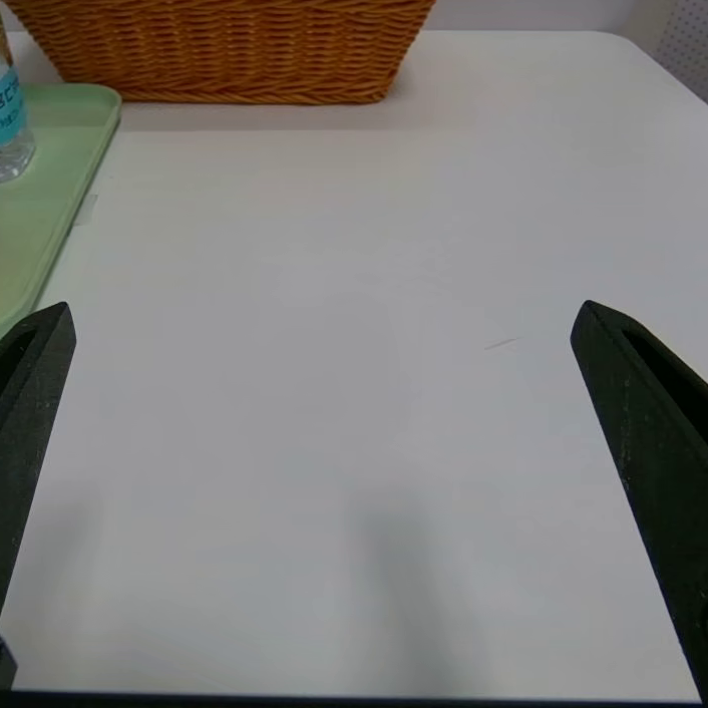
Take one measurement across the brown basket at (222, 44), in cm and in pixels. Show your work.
Actual size ≈ 24.0 cm
Edges: (39, 45), (409, 45)
Size in pixels = 409 - 39 = 370 px
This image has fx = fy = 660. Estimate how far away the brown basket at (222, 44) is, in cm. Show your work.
Distance = focal length · actual size / size in pixels = 660 · 24.0 / 370 = 42.8 cm
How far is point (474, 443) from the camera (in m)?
0.230
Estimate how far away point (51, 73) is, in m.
0.502
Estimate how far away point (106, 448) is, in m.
0.228
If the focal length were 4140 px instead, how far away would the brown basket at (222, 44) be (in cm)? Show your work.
Distance = focal length · actual size / size in pixels = 4140 · 24.0 / 370 = 268.5 cm
